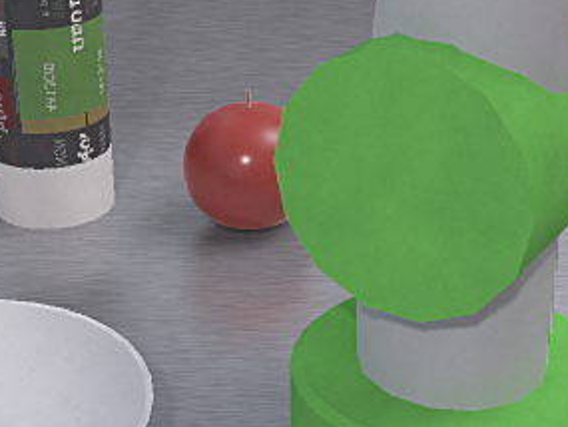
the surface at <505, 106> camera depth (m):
0.422
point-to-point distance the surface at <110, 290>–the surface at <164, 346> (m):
0.068
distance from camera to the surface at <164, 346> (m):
0.615
